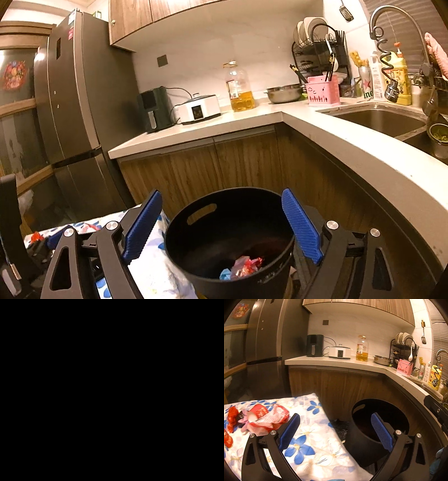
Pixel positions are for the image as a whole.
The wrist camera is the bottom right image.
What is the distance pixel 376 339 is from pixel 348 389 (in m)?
0.930

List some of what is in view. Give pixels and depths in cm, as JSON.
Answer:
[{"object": "black bin", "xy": [361, 435], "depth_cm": 18.7}, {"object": "floral tablecloth", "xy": [313, 439], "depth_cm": 23.8}]

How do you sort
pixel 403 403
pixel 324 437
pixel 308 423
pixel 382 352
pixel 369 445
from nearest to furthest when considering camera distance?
1. pixel 369 445
2. pixel 324 437
3. pixel 308 423
4. pixel 403 403
5. pixel 382 352

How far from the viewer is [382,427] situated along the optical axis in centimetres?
7.8

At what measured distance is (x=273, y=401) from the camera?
15.17 inches

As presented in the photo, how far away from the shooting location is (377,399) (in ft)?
1.121

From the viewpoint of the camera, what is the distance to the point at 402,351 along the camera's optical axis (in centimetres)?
99.2

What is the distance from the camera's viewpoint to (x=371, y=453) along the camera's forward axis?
18.4cm

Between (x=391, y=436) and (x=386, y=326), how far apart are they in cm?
154.5

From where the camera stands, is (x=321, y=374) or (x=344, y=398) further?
(x=344, y=398)

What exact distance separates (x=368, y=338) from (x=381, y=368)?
0.686m

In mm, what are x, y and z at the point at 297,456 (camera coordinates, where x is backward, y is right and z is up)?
(-166, -103, -179)

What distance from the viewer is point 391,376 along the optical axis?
566 millimetres

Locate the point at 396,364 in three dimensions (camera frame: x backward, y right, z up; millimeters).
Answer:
(-960, 874, 371)

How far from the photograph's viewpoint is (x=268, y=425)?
0.180 m

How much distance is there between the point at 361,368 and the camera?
71.6 centimetres

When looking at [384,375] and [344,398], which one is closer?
[384,375]

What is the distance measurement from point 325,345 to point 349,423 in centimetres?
118.8
